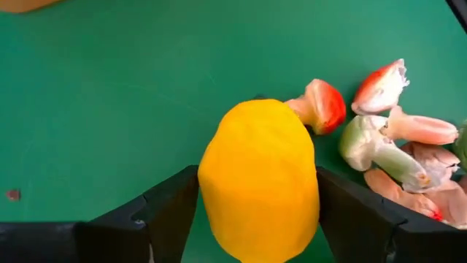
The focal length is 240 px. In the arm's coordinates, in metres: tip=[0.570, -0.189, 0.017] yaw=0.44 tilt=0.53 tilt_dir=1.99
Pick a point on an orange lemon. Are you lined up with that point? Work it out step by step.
Orange lemon: pixel (259, 183)
Spot straight below the gripper: (257, 175)
Gap right in the image ≈ -0.002 m
Gap up in the image ≈ -0.002 m
Image right, in the arm's axes = (cos(yaw), sin(yaw)) = (cos(0.44), sin(0.44)) = (0.905, 0.426)
Image up, in the arm's axes = (-sin(yaw), cos(yaw)) = (-0.426, 0.905)
Move = gap right * image right + gap up * image up = -0.002 * (0.905, 0.426) + (-0.002) * (-0.426, 0.905) = (-0.001, -0.003) m
New position = tip + move = (0.570, -0.189) + (-0.001, -0.003) = (0.569, -0.192) m
Distance to move = sqrt((-0.001)^2 + (-0.003)^2) = 0.003 m
Lined up (within 0.02 m)? 0.003 < 0.02, so yes
